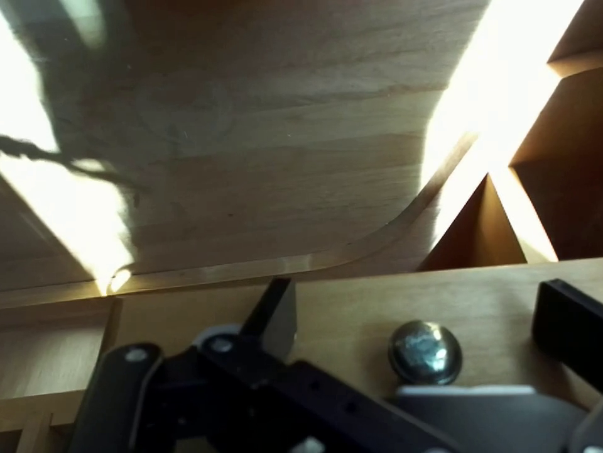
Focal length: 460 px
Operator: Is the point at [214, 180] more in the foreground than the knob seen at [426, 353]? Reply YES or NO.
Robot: NO
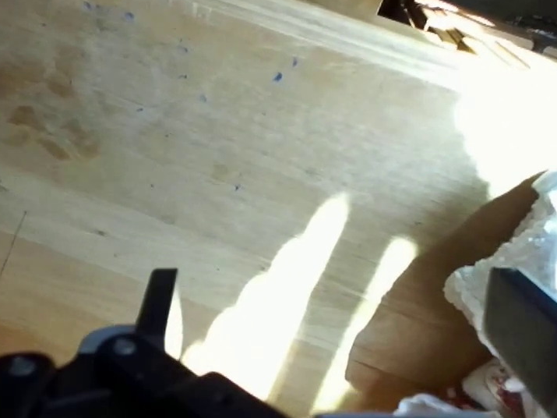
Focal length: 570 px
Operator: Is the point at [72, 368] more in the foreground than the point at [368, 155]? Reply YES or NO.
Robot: YES
